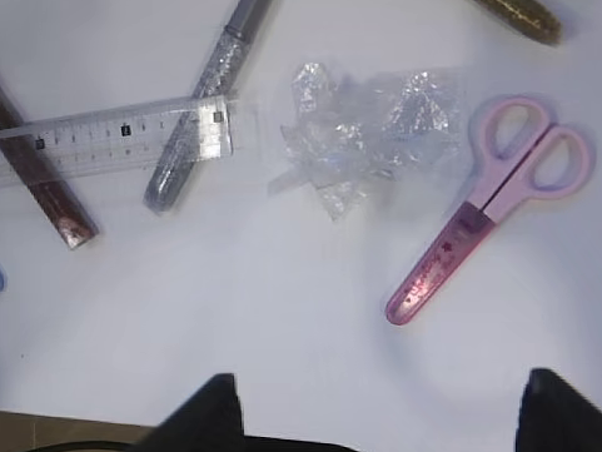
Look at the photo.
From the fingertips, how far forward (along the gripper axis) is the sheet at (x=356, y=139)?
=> 20.0 centimeters
